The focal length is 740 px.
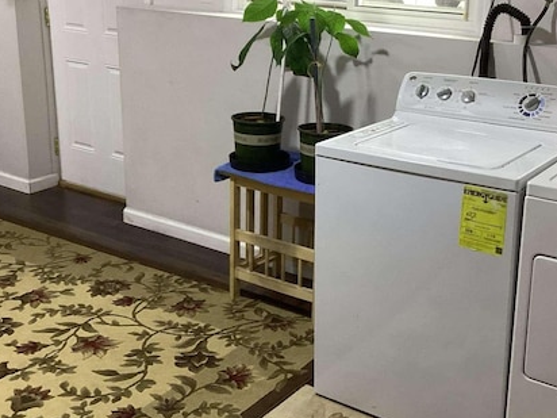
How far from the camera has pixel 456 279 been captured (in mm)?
1983

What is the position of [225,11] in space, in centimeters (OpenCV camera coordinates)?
(-24, -89, 331)

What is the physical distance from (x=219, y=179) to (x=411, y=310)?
1121mm

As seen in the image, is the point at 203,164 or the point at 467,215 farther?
the point at 203,164

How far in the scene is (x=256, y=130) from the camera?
9.22 feet

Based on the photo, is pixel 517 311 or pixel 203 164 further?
pixel 203 164

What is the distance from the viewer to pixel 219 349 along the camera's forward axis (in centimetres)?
270

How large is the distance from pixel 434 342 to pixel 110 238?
2.06 meters

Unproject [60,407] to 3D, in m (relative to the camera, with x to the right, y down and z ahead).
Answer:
(-0.67, 0.61, 2.39)

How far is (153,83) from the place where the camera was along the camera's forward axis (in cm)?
354

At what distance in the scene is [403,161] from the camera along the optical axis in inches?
78.4

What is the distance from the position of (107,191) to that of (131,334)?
5.34 feet

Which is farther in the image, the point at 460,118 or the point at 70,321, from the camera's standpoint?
the point at 70,321

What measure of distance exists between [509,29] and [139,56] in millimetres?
1786

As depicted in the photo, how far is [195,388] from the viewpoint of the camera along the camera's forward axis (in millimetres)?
2464

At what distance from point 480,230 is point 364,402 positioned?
28.7 inches

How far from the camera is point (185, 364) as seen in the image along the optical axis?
2.60 metres

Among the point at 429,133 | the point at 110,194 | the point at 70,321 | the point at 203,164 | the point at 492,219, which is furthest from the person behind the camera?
the point at 110,194

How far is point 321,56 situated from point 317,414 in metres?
1.37

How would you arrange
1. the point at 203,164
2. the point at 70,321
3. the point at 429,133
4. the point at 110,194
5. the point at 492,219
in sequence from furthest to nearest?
1. the point at 110,194
2. the point at 203,164
3. the point at 70,321
4. the point at 429,133
5. the point at 492,219

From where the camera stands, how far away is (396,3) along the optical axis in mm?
2932

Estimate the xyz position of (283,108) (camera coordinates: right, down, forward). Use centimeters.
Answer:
(2, -43, 318)

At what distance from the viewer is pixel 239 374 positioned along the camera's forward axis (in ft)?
8.35
